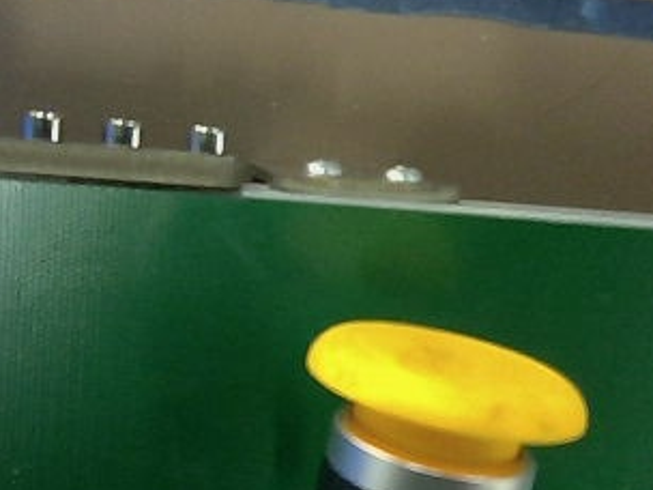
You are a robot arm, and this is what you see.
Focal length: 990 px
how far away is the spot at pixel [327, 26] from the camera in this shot 10.0 inches
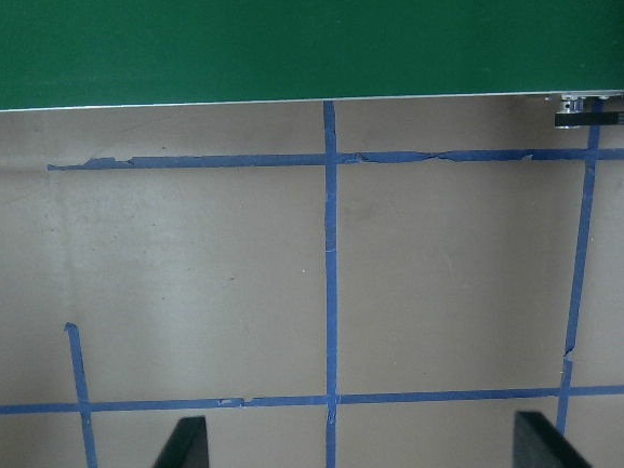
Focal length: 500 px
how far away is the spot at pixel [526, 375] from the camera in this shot 19.4 inches
